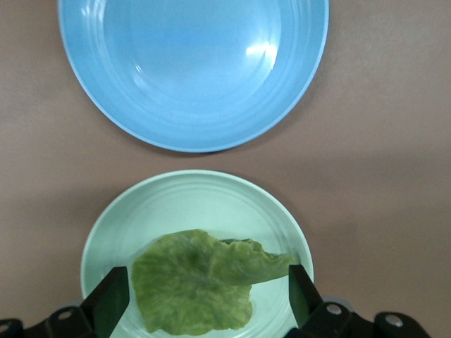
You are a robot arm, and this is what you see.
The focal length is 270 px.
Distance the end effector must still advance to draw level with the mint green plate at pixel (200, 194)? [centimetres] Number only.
7.9

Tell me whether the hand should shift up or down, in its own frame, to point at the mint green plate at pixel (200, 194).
up

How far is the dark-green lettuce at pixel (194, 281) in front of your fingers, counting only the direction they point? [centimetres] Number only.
7.6

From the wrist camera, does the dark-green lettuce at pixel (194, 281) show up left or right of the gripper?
left

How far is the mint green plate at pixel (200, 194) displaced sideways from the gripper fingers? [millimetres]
12 left

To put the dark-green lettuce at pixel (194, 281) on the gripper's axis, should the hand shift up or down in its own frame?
down

